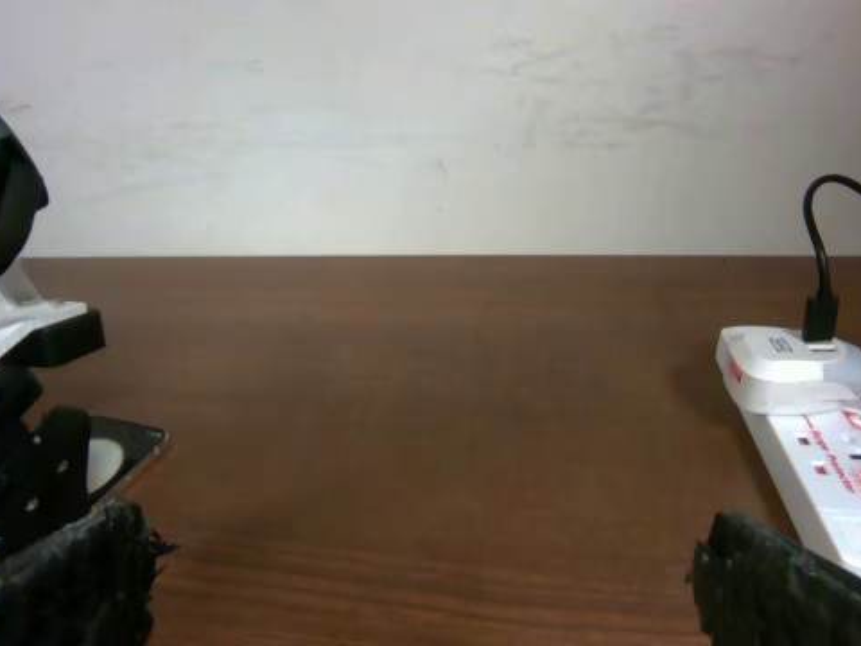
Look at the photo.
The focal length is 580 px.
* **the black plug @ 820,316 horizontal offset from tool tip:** Right by 22.3 cm.
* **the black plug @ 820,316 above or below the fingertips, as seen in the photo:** Above.
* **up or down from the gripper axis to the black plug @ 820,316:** Down.
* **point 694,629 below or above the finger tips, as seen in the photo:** Below.
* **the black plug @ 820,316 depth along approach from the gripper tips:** 23.3 cm.
